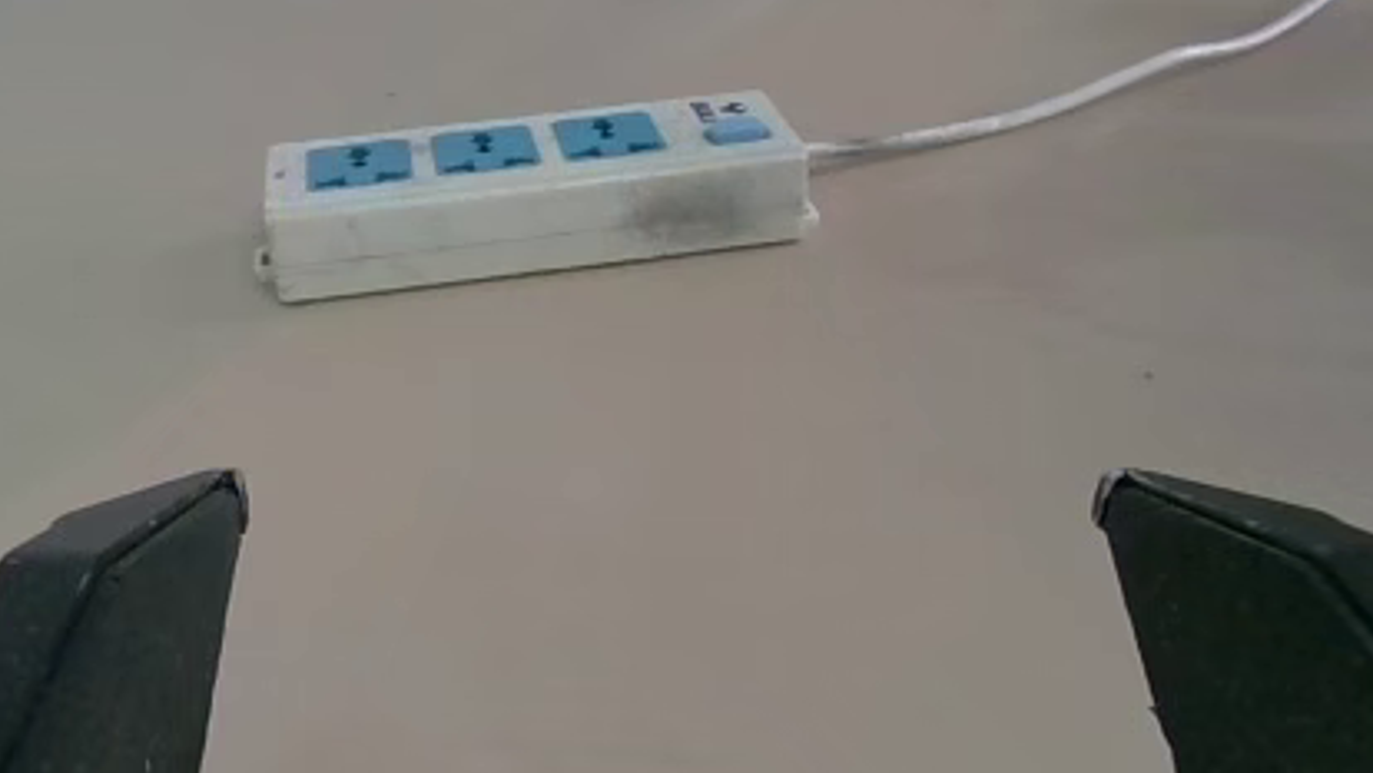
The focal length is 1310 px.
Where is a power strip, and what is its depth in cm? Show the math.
Location: (538, 207)
Edge pixels: (262, 227), (808, 161)
Span in pixels = √((808 - 262)² + (227 - 161)²) = 550 px
Real span ≈ 16.6 cm
Distance = focal length × real span / span in pixels = 1310 × 16.6 / 550 = 39.5 cm
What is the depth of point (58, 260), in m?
0.42
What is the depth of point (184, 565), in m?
0.09
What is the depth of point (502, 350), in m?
0.37
